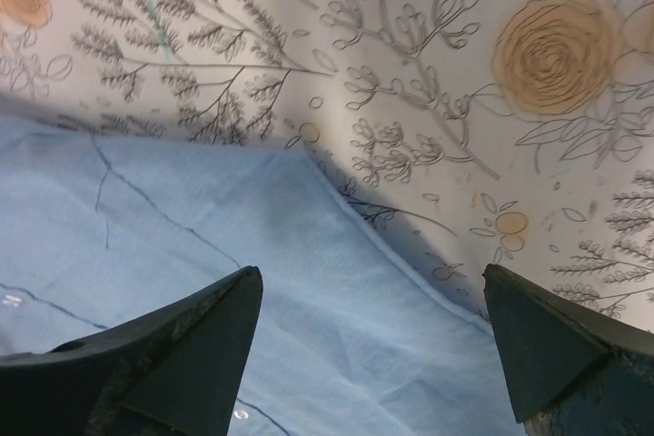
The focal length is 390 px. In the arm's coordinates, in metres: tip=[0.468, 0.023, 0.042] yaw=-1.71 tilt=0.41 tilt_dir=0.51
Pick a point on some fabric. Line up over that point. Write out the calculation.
Fabric: at (128, 218)
Spot straight below the gripper: (394, 220)
Offset right in the picture ≈ -0.150 m
Offset up in the picture ≈ -0.016 m
Picture right, in the arm's axes = (cos(yaw), sin(yaw)) = (cos(-1.71), sin(-1.71)) = (-0.139, -0.990)
Picture up, in the arm's axes = (-sin(yaw), cos(yaw)) = (0.990, -0.139)
Move = offset right × picture right + offset up × picture up = -0.150 × (-0.139, -0.990) + (-0.016) × (0.990, -0.139) = (0.005, 0.151) m
Goal = tip + move = (0.468, 0.023) + (0.005, 0.151) = (0.473, 0.174) m
Distance to move = √(0.005² + 0.151²) = 0.151 m
Lined up before moving (within 0.02 m)? 0.151 ≥ 0.02, so no
